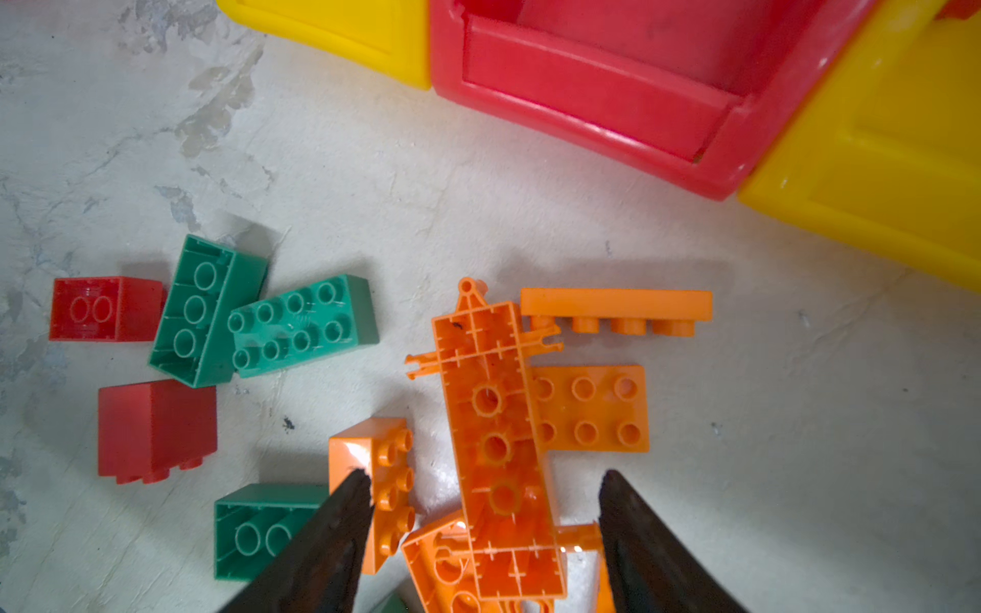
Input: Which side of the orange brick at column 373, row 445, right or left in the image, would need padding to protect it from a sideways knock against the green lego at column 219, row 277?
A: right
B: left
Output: B
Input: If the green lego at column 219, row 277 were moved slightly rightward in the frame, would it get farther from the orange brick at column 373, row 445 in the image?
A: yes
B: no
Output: B
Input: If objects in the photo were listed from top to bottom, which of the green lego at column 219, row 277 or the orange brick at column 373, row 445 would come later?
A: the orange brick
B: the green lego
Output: A
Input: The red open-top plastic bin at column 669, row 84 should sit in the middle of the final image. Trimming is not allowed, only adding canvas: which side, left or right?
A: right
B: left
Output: A
